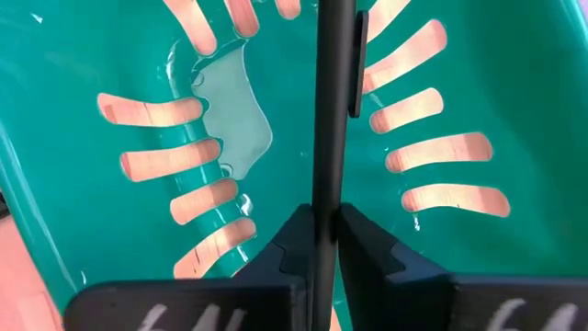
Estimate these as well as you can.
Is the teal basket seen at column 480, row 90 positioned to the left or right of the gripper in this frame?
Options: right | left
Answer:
right
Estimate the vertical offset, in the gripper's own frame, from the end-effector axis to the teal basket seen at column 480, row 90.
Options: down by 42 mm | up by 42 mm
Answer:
up by 42 mm
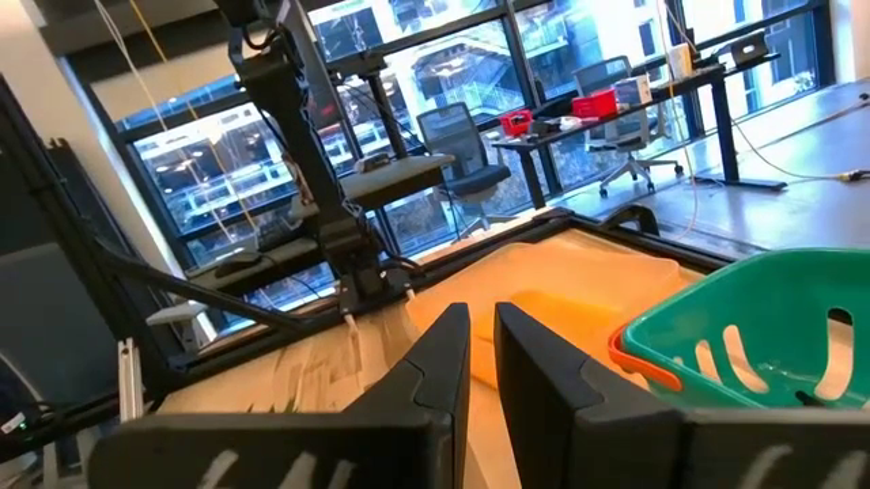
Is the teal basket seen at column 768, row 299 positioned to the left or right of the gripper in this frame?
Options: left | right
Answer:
right
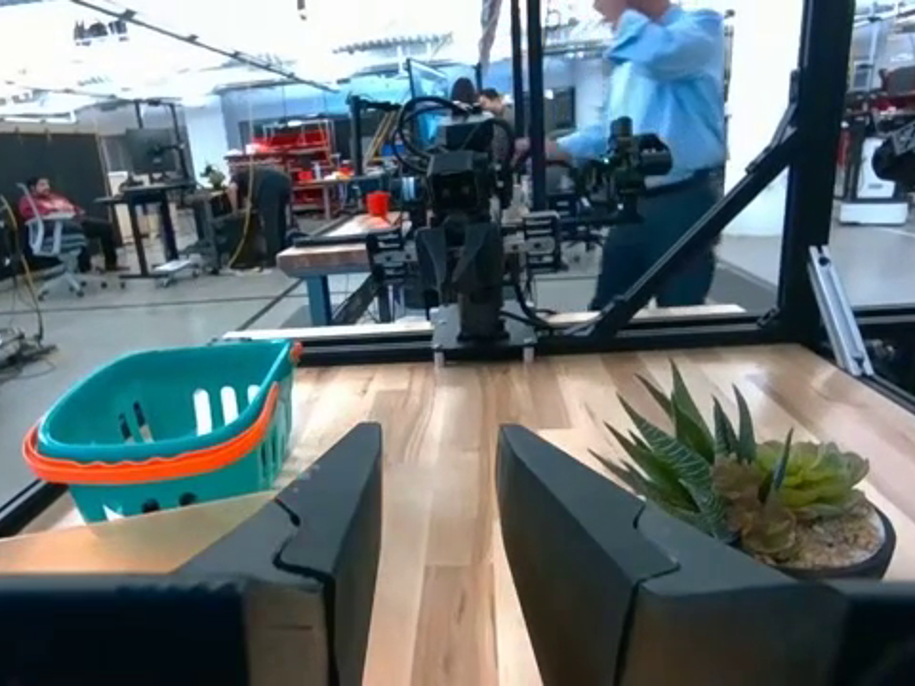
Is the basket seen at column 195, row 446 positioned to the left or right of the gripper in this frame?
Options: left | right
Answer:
left
